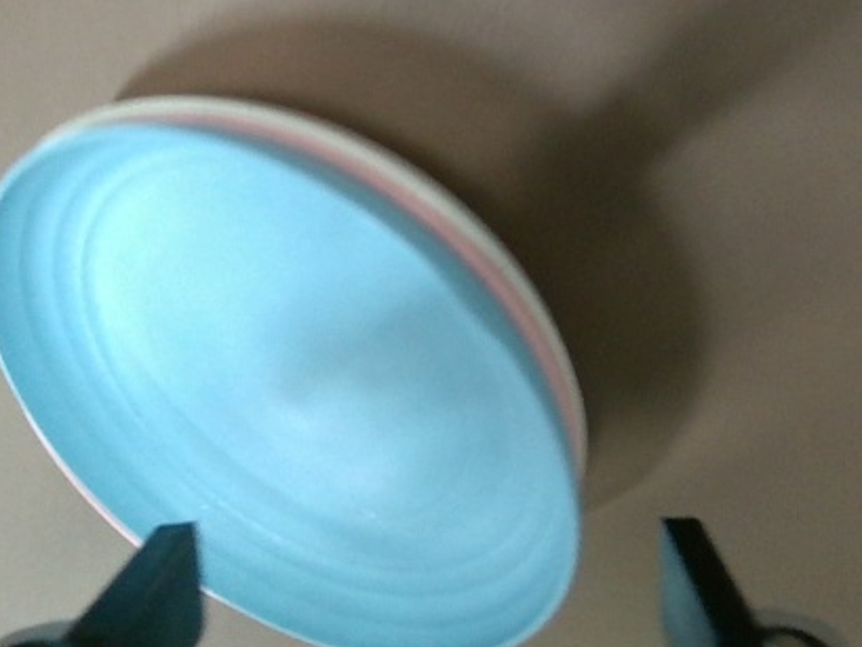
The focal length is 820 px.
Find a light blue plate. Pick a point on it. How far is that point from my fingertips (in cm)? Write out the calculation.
Where the fingertips would meet: at (434, 534), depth: about 16.4 cm
Light blue plate: at (245, 350), depth: about 26.2 cm
Forward = object depth - fingertip depth = 26.2 - 16.4 = 9.8 cm
Right of the fingertips: about -6.7 cm
Down from the fingertips: about -2.3 cm
Distance = sqrt(forward^2 + right^2 + down^2) = sqrt(9.8^2 + (-6.7)^2 + (-2.3)^2) = 12.1 cm
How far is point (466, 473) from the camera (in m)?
0.26
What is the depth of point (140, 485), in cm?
29.3
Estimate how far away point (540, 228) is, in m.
0.23
